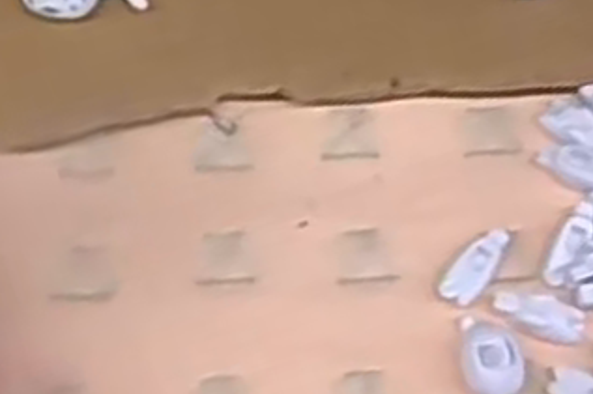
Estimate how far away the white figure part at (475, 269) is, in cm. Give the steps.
Endpoints: (503, 229), (451, 305)
True size ≈ 2.9 cm
Size in the image = √((503 − 451)² + (305 − 229)²) = 92 px
Focal length ≈ 1350 px
Distance from the camera = focal length × true size ÷ size in the image = 1350 × 2.9 ÷ 92 = 42.6 cm
